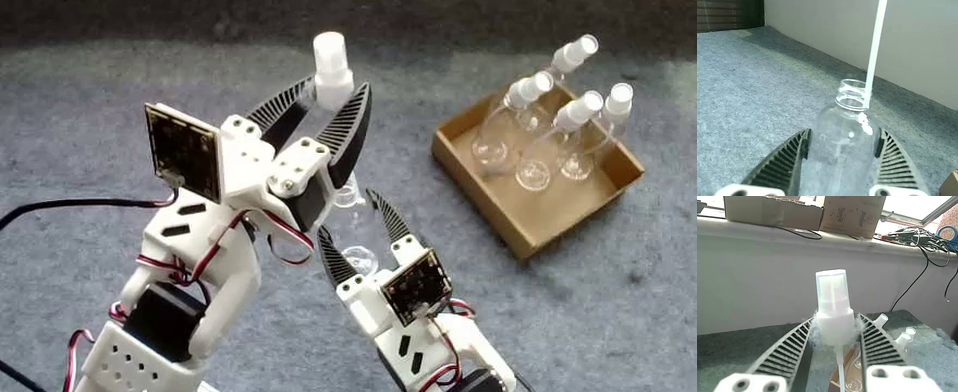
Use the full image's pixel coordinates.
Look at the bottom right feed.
the surface at column 912, row 252 to the surface at column 717, row 328 depth separation:
159 millimeters.
the surface at column 812, row 298 z distance from camera:
530 millimeters.
the surface at column 727, row 294 vs the surface at column 912, row 294 closest:
The surface at column 727, row 294.
range to the surface at column 912, row 385:
68 millimeters.
the surface at column 728, row 243 depth (from camera):
374 millimeters.
